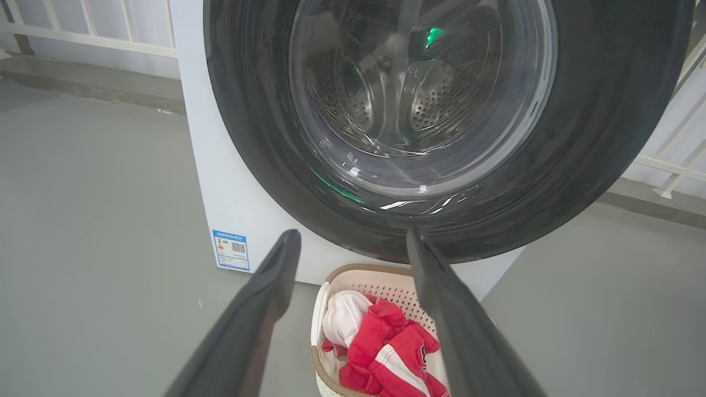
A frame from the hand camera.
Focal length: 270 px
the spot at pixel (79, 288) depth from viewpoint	519 millimeters.
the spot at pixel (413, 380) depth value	441 millimeters.
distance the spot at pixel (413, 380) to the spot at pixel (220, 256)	465 millimeters.
